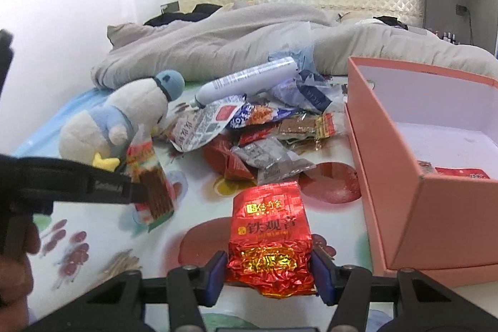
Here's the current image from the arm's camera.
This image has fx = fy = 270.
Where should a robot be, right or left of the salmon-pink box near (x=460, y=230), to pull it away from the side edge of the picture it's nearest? Left
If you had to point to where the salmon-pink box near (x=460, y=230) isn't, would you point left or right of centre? Left
